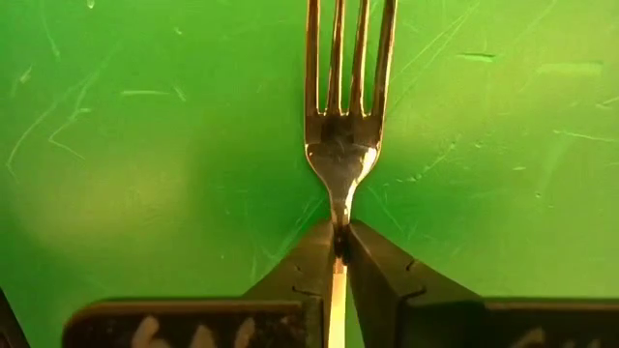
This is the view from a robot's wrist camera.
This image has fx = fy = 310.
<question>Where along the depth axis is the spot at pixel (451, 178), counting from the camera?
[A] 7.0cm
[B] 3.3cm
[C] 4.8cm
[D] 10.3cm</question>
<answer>D</answer>
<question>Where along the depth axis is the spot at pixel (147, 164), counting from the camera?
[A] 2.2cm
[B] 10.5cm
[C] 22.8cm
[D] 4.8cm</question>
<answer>B</answer>
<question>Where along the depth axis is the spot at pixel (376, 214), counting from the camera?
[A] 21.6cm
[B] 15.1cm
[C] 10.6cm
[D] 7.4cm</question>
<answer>C</answer>
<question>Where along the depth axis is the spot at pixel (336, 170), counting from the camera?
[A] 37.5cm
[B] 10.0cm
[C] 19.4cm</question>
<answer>B</answer>
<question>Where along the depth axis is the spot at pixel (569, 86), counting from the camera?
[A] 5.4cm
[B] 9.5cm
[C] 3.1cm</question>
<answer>B</answer>
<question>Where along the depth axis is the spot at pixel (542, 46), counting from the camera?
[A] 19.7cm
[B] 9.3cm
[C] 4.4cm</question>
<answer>B</answer>
